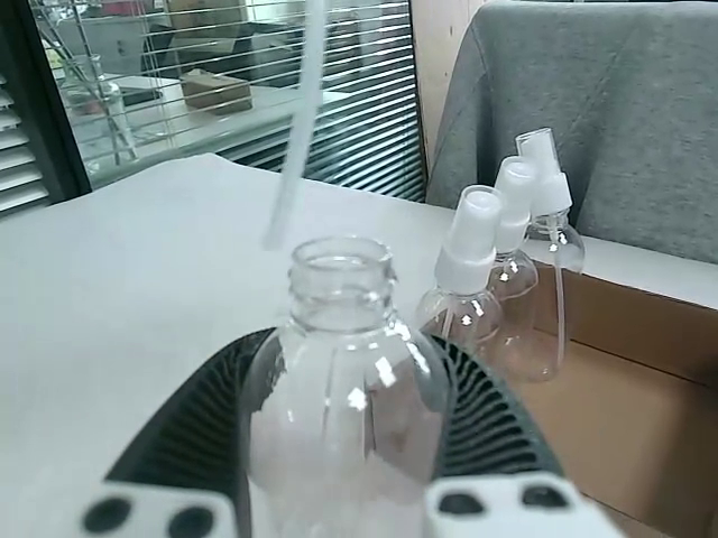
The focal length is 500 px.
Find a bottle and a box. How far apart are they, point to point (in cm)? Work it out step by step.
Bottle: pixel (344, 397), depth ≈ 9.9 cm
Box: pixel (215, 94), depth ≈ 77.4 cm
Difference across the image ≈ 37.4 cm
Depth difference = 77.4 - 9.9 = 67.5 cm
Total distance = √(difference across the image² + depth difference²) = √(37.4² + 67.5²) = 77.2 cm
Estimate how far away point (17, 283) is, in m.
0.461
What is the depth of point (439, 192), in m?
0.520
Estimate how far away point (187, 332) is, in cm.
37.9
